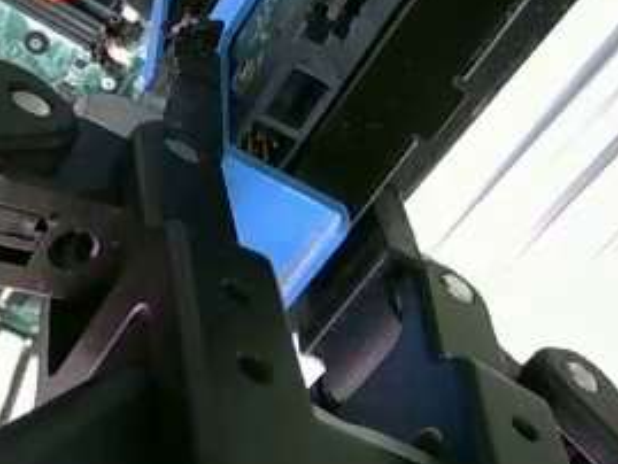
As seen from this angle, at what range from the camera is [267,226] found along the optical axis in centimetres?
12.8

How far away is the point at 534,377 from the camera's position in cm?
12.1

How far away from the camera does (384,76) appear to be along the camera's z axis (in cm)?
14.3

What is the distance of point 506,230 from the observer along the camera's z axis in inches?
19.74

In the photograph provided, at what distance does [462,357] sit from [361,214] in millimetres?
43

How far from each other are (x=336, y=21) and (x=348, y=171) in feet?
0.079

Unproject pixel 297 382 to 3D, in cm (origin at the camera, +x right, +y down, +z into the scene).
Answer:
(-0.1, 1.4, 8.5)

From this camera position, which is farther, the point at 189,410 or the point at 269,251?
the point at 269,251

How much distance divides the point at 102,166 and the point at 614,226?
1.425ft

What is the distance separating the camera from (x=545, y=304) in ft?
1.736

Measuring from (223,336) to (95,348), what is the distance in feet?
0.079

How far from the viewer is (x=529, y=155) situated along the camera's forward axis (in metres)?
0.477

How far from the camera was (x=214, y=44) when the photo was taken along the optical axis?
15.3 centimetres

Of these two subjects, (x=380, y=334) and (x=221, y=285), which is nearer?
(x=221, y=285)

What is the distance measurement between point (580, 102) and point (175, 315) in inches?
16.18

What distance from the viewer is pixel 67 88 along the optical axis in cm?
42.8

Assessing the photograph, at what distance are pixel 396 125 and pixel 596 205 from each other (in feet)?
1.230

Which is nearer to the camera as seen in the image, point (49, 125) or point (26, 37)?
point (49, 125)

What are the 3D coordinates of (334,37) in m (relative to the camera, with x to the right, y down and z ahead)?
(0.004, -0.030, 0.139)

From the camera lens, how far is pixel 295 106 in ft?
0.472

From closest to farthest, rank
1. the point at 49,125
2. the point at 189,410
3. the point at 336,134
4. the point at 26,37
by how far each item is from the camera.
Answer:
1. the point at 189,410
2. the point at 49,125
3. the point at 336,134
4. the point at 26,37

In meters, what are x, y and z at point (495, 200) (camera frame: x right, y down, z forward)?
(0.096, -0.017, 0.491)

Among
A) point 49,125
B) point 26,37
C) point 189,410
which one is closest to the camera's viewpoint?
point 189,410
